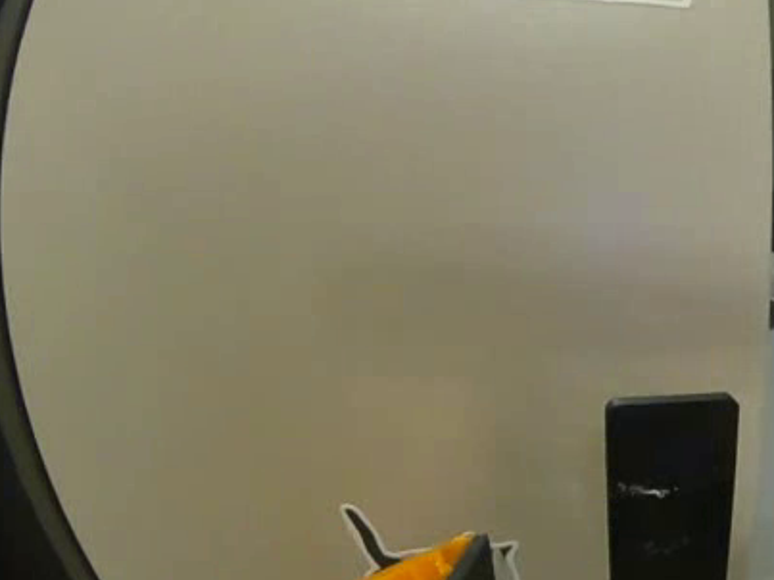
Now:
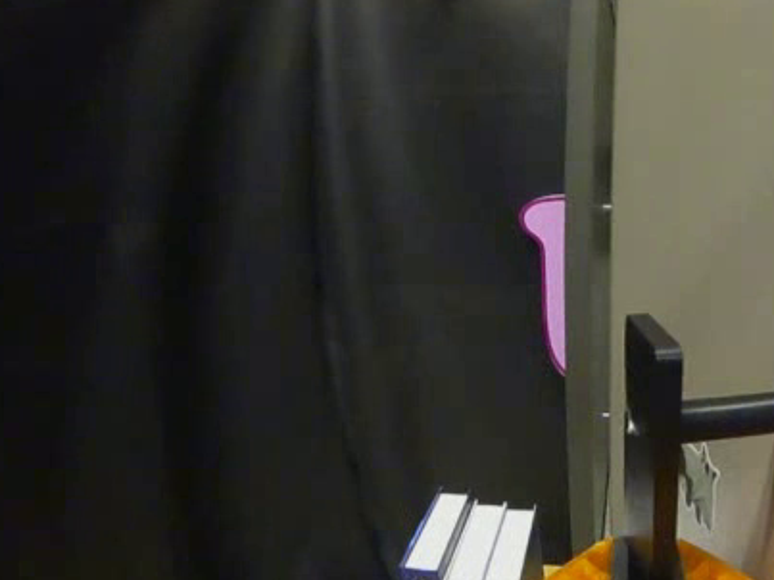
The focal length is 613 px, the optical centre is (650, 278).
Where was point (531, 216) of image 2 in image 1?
hidden
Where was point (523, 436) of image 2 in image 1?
hidden
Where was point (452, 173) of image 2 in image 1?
hidden
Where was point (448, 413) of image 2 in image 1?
hidden
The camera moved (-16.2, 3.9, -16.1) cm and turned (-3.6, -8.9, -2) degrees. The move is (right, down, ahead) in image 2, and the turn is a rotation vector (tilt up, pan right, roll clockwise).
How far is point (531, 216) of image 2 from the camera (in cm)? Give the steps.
Same point in image 1: hidden, so can't triangulate
Depth by eye ≈ 73.4 cm
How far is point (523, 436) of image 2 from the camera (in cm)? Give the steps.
Same point in image 1: hidden, so can't triangulate
Depth by eye ≈ 79.6 cm
